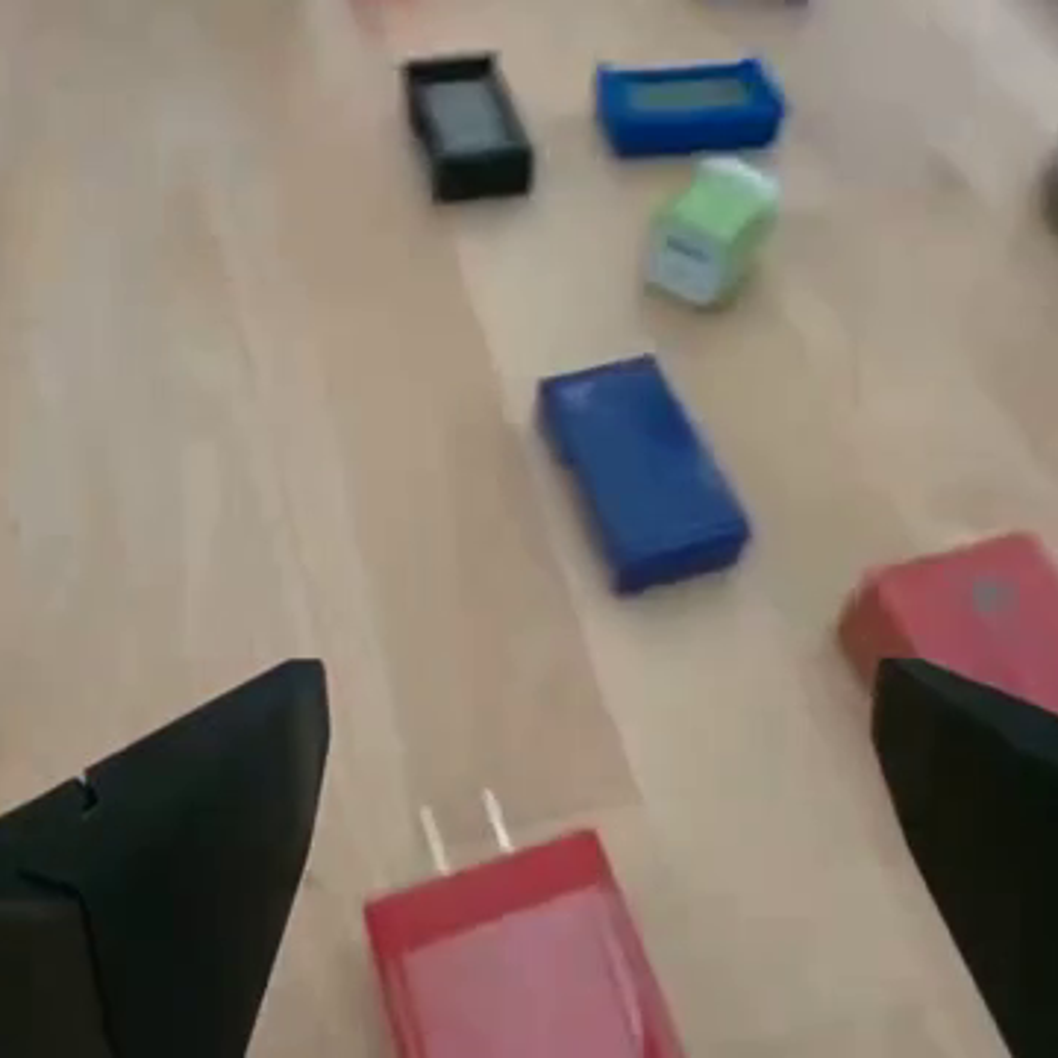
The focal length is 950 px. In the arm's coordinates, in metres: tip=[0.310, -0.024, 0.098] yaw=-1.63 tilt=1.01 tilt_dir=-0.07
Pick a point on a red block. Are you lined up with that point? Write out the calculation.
Red block: at (506, 941)
Going straight down, the gripper lands at: (566, 883)
Error right in the image ~ -0.010 m
Error up in the image ~ -0.010 m
Image right, in the arm's axes = (cos(yaw), sin(yaw)) = (cos(-1.63), sin(-1.63)) = (-0.059, -0.998)
Image up, in the arm's axes = (-sin(yaw), cos(yaw)) = (0.998, -0.059)
Move = error right * image right + error up * image up = -0.010 * (-0.059, -0.998) + (-0.010) * (0.998, -0.059) = (-0.009, 0.011) m
New position = tip + move = (0.310, -0.024) + (-0.009, 0.011) = (0.301, -0.013) m
Distance to move = sqrt((-0.009)**2 + 0.011**2) = 0.014 m
Lined up (within 0.02 m)? 0.014 < 0.02, so yes
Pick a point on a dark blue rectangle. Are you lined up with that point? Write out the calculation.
Dark blue rectangle: at (668, 524)
Going straight down, the gripper lands at: (566, 883)
Error right in the image ~ 0.028 m
Error up in the image ~ 0.086 m
Image right, in the arm's axes = (cos(yaw), sin(yaw)) = (cos(-1.63), sin(-1.63)) = (-0.059, -0.998)
Image up, in the arm's axes = (-sin(yaw), cos(yaw)) = (0.998, -0.059)
Move = error right * image right + error up * image up = 0.028 * (-0.059, -0.998) + 0.086 * (0.998, -0.059) = (0.084, -0.033) m
New position = tip + move = (0.310, -0.024) + (0.084, -0.033) = (0.394, -0.057) m
Distance to move = sqrt(0.084**2 + (-0.033)**2) = 0.090 m
Lined up (within 0.02 m)? 0.090 >= 0.02, so no
